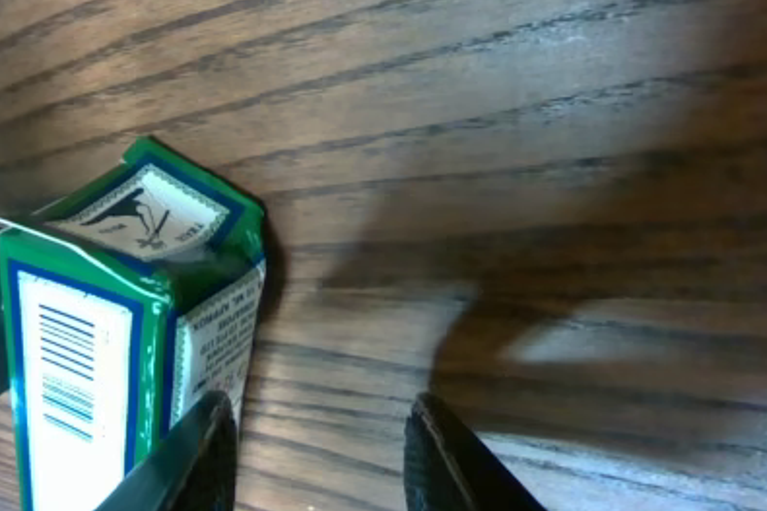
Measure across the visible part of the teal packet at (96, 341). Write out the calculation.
Physical span ≈ 3.6 cm
Edges: (9, 350), (252, 327)
Span in pixels = √((252 − 9)² + (350 − 327)²) = 244 px
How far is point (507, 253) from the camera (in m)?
0.085
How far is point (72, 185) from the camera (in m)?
0.122
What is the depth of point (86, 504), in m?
0.098
